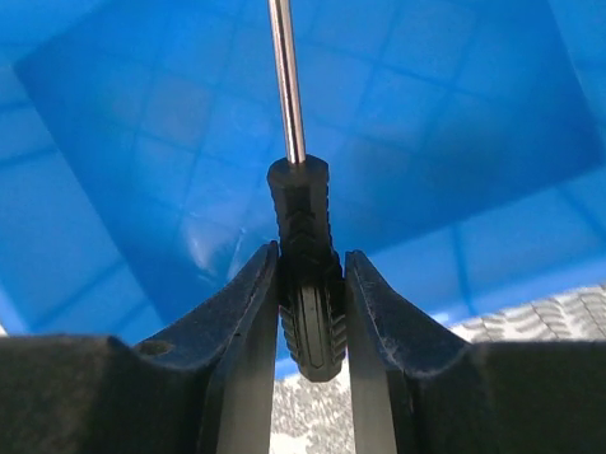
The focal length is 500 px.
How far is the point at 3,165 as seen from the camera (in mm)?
254

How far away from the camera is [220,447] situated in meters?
0.06

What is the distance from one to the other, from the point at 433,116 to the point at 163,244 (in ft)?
0.55

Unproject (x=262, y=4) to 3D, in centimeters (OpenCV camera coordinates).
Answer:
(-2.0, -10.8, 23.7)

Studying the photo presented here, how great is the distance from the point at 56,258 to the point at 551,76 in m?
0.26

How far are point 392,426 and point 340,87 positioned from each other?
8.22 inches

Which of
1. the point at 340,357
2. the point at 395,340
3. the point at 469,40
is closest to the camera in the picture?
the point at 395,340

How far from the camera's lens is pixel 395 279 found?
0.23m

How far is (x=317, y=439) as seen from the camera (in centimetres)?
33.1

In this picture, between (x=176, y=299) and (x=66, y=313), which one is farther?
(x=176, y=299)

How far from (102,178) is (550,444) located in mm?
293

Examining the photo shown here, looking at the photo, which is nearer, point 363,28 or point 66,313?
point 363,28

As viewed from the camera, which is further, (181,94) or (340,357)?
(181,94)

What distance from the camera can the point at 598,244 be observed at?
0.571 feet

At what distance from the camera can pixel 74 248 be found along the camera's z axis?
27.6cm

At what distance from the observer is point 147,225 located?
0.962 ft

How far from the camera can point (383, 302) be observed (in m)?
0.10

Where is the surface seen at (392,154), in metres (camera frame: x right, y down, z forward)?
(0.045, -0.037, 0.249)

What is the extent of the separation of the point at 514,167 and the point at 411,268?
7.1 cm

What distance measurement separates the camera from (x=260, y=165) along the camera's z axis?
0.874 feet

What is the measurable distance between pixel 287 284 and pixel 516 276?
0.306 ft

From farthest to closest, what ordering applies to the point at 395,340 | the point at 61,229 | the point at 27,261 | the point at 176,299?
1. the point at 176,299
2. the point at 61,229
3. the point at 27,261
4. the point at 395,340

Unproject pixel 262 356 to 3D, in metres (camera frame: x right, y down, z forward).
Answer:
(-0.008, 0.026, 0.103)
